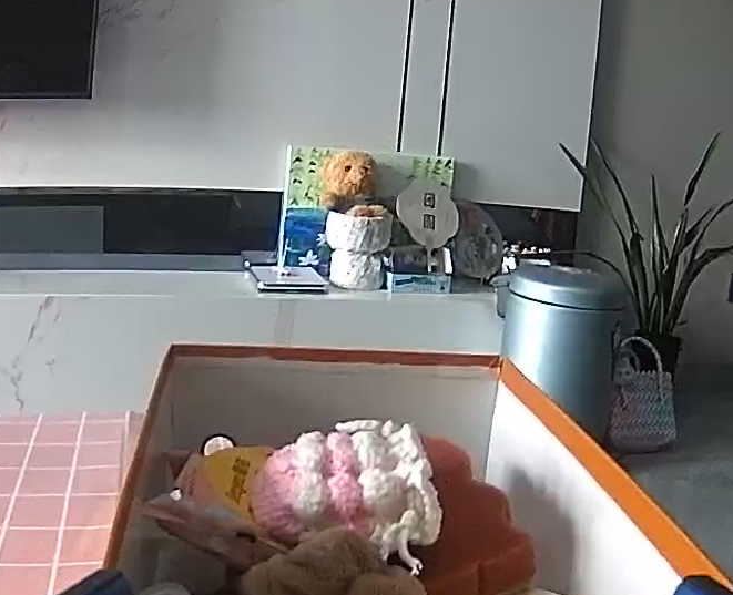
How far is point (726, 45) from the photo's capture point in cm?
209.2

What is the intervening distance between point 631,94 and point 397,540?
1949 mm

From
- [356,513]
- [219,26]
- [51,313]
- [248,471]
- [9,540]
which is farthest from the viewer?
[219,26]

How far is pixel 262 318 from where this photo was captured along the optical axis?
1.679 m

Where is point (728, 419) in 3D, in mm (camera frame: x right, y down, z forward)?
(971, 314, 2069)

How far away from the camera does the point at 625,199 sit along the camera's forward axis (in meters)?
2.099

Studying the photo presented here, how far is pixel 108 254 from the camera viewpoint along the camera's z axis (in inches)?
72.42

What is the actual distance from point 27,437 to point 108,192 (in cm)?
127.2

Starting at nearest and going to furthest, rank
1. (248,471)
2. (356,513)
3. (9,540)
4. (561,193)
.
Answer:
(356,513), (248,471), (9,540), (561,193)

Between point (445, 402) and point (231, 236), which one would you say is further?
point (231, 236)

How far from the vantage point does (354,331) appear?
1734 millimetres

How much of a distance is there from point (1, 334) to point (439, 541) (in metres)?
1.390

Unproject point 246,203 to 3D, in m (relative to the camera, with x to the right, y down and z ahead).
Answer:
(-0.275, -0.218, 1.890)

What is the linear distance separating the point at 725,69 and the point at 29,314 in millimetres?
1872

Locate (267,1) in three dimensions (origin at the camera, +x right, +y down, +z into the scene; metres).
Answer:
(-0.226, -0.672, 1.791)

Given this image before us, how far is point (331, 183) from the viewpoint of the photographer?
1.814m

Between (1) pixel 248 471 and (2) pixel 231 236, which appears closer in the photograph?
(1) pixel 248 471

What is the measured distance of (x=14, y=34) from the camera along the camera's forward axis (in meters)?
1.571

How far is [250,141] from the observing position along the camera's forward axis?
1849 millimetres

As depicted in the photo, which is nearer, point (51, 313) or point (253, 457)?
point (253, 457)

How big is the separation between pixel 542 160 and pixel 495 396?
62.43 inches

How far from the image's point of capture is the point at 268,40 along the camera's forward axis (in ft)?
5.937

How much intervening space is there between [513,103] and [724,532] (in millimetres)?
1114
